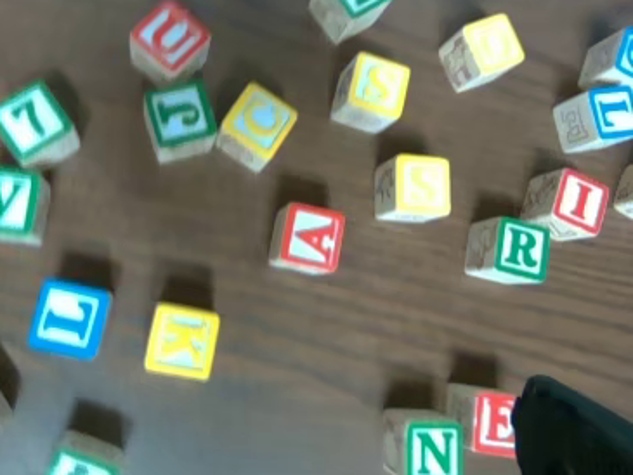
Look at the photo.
[request] Of the cube seen at (x=351, y=0) or the yellow block seen at (x=184, y=325), which one would someone be wrong to call the one on the right in this photo? Return JSON.
[reply] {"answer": "the yellow block"}
[request] If I flick the yellow block seen at (x=184, y=325) sideways toward whichever left-or-right border of the image is closest, does it go left or right? Return JSON.
[reply] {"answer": "left"}
[request] If a plan requires the cube seen at (x=351, y=0) to be left of the gripper in the camera view, is that requirement met? Return JSON.
[reply] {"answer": "no"}
